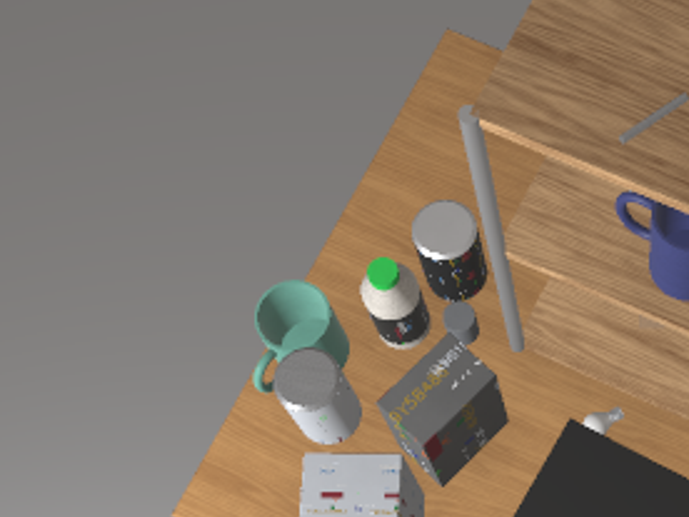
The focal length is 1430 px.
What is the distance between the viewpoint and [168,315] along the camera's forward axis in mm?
2302

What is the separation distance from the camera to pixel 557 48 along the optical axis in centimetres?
107.6

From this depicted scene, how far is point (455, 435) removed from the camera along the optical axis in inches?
54.34

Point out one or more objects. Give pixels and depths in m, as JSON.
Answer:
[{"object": "mug", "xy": [295, 325], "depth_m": 1.566}, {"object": "bottle", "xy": [395, 303], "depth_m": 1.439}]

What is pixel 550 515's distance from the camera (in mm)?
1336

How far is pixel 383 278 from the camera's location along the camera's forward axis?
1416 millimetres

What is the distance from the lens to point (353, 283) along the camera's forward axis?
1.578 m

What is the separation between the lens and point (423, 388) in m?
1.352

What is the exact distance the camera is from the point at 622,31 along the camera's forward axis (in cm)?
107.2
